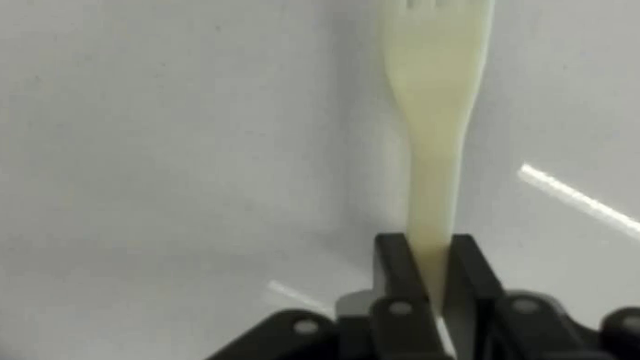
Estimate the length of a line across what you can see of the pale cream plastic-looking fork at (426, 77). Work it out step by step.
Real size ≈ 2.1 cm
Edge pixels: (385, 74), (480, 83)
Apparent size = √((480 - 385)² + (83 - 74)²) = 95 px
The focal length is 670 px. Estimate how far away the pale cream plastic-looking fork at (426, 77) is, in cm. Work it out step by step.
Distance from the camera = focal length · real size / apparent size = 670 · 2.1 / 95 = 14.8 cm
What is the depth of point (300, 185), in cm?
18.0
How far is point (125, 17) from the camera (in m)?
0.16
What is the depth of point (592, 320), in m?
0.19
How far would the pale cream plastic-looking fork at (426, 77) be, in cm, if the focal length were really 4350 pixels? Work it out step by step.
Distance from the camera = focal length · real size / apparent size = 4350 · 2.1 / 95 = 96.2 cm
